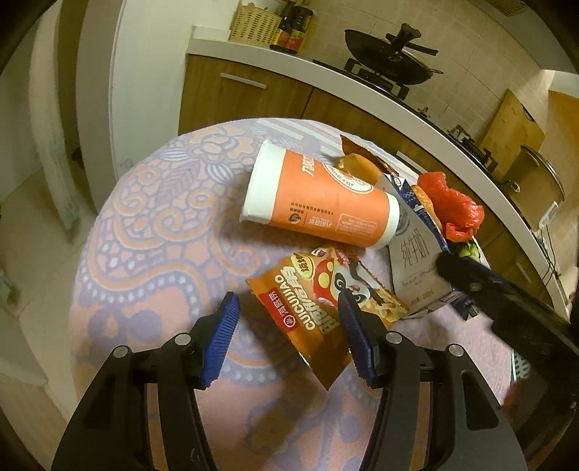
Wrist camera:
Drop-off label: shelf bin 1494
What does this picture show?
A black gripper reaches over a cloth-covered table holding an orange and white container, a crumpled snack wrapper and other packaging in a kitchen.
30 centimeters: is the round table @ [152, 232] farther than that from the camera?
No.
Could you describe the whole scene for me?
A table with a patterned cloth stands in a kitchen, with an orange and white container, a shiny orange-brown wrapper, a carton and a crumpled red bag on it. Black gripper fingers reach in from the bottom and right. Behind the table is a counter with wooden cabinets, a dark wok on the stove and a metal pot.
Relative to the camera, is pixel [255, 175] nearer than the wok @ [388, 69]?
Yes.
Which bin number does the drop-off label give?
1494
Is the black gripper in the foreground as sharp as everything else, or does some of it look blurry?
Partly blurry, especially at the right
